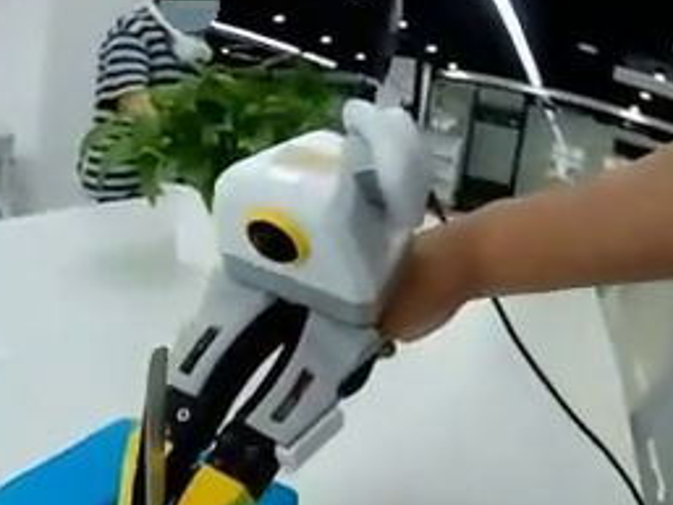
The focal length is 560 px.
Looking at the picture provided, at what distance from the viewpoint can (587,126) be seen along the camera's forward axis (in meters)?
5.683

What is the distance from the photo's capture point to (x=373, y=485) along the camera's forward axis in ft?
1.185

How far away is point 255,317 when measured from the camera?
0.245 metres

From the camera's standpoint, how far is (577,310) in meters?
0.997

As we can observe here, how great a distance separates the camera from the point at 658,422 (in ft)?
1.634

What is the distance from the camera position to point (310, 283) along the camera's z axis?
223mm

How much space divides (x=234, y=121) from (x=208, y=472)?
1.951ft

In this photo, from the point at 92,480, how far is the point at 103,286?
1.523 ft

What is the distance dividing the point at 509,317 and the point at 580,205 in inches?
23.54

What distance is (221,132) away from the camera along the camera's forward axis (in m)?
0.734

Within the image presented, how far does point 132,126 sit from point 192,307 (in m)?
0.297

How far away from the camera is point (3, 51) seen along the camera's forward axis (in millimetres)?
2833

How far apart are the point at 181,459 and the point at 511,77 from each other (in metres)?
6.321

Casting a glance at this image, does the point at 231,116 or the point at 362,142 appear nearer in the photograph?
the point at 362,142

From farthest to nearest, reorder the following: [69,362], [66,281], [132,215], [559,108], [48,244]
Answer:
1. [559,108]
2. [132,215]
3. [48,244]
4. [66,281]
5. [69,362]

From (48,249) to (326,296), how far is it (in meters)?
0.789

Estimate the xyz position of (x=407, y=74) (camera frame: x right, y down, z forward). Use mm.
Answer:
(301, -747, 2209)

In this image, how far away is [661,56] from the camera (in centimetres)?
440.0

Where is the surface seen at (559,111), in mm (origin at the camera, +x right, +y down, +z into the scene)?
(2493, -1690, 5774)

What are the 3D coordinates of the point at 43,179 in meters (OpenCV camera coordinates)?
(-1.655, -0.500, 2.876)

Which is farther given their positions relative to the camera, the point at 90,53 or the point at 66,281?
the point at 90,53

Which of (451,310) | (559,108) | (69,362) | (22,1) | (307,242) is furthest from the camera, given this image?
(559,108)

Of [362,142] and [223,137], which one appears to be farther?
[223,137]
